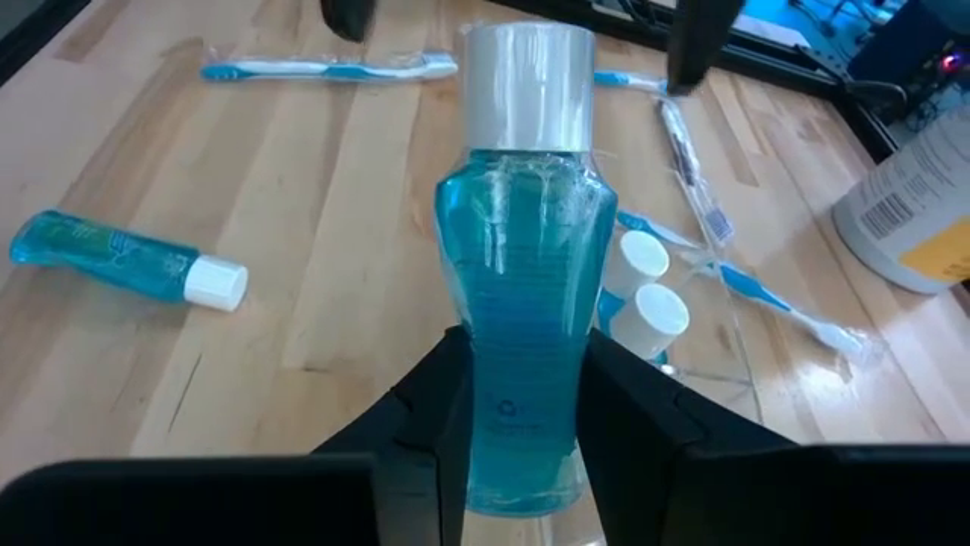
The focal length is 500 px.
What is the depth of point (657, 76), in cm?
49.7
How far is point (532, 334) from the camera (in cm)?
8.9
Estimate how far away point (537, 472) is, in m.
0.097
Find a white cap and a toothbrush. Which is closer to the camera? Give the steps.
White cap: at (217, 278), depth ≈ 22.4 cm
Toothbrush: at (435, 65), depth ≈ 39.9 cm
Compare the depths: 22.4 < 39.9
Closer: white cap
